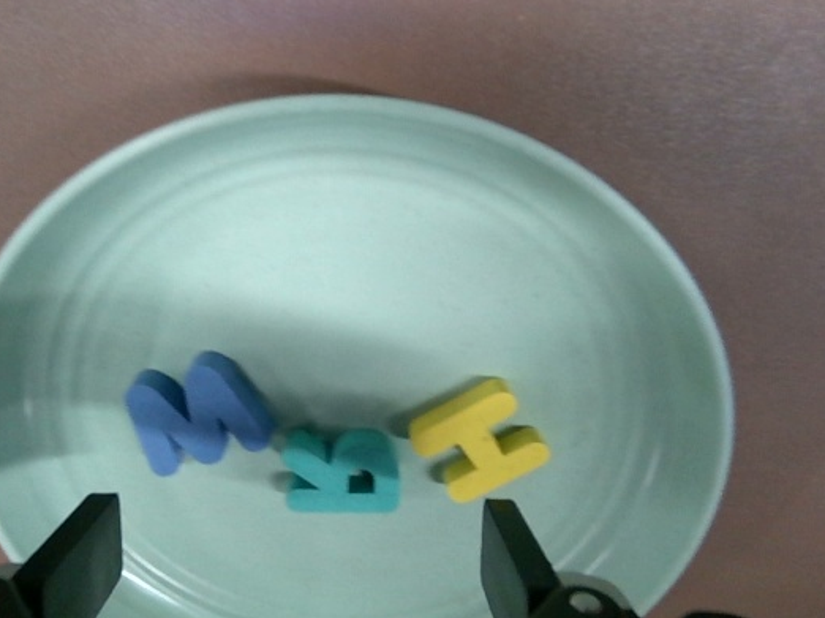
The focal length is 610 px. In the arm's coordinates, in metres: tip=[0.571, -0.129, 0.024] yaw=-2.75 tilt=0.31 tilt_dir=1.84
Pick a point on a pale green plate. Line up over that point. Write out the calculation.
Pale green plate: at (380, 252)
Where the gripper would land: (308, 484)
Error right in the image ≈ 0.021 m
Error up in the image ≈ 0.070 m
Image right, in the arm's axes = (cos(yaw), sin(yaw)) = (cos(-2.75), sin(-2.75)) = (-0.924, -0.382)
Image up, in the arm's axes = (-sin(yaw), cos(yaw)) = (0.382, -0.924)
Move = error right × image right + error up × image up = 0.021 × (-0.924, -0.382) + 0.070 × (0.382, -0.924) = (0.007, -0.073) m
Goal = tip + move = (0.571, -0.129) + (0.007, -0.073) = (0.578, -0.202) m
Distance to move = √(0.007² + (-0.073)²) = 0.073 m
Lined up to begin with (within 0.02 m)? 0.073 ≥ 0.02, so no
